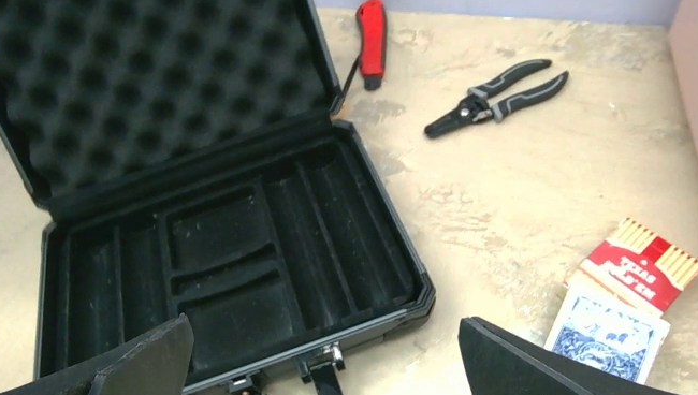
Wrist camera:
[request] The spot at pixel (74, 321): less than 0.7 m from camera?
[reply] yes
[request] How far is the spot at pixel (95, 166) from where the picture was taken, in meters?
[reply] 0.449 m
